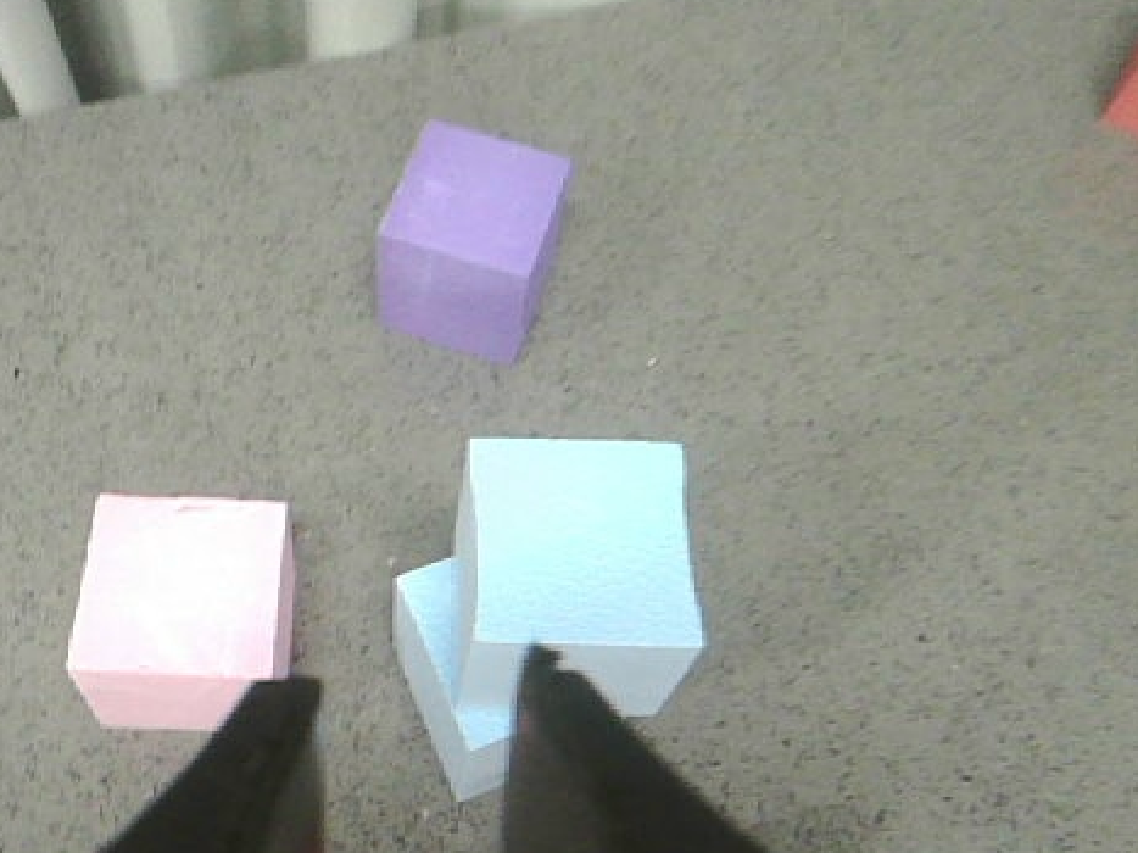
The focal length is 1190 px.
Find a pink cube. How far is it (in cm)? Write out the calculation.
Position in the image: (186, 578)
Endpoints: (175, 727), (186, 498)
Span in pixels = √((186 − 175)² + (727 − 498)²) = 229 px
Physical span ≈ 7.7 cm
Distance = focal length × physical span / span in pixels = 1190 × 7.7 / 229 = 40.0 cm
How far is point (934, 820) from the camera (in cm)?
40.3
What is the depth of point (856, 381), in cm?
48.7
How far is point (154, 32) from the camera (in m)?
0.545
